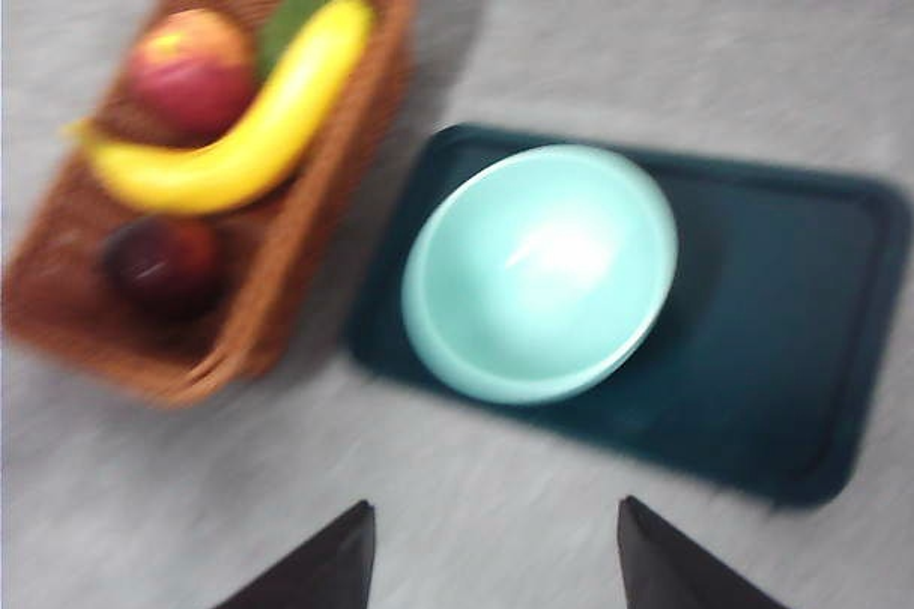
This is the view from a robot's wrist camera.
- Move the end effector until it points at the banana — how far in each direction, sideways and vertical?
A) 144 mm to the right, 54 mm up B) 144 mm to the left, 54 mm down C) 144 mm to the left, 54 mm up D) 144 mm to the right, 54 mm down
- C)
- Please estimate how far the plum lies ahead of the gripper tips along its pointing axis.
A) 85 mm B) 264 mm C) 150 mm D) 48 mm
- B)
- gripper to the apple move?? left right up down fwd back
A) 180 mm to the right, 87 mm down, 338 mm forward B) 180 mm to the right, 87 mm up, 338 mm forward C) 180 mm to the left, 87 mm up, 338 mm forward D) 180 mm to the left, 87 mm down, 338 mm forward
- C)
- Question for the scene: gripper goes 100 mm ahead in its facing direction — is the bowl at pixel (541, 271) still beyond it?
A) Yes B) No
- A)
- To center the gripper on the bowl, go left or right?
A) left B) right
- B)
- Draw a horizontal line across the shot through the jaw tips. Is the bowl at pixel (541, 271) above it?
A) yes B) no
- A)
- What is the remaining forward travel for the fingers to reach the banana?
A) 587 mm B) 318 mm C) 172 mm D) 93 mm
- B)
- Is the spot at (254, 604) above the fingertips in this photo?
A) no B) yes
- A)
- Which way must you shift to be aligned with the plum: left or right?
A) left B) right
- A)
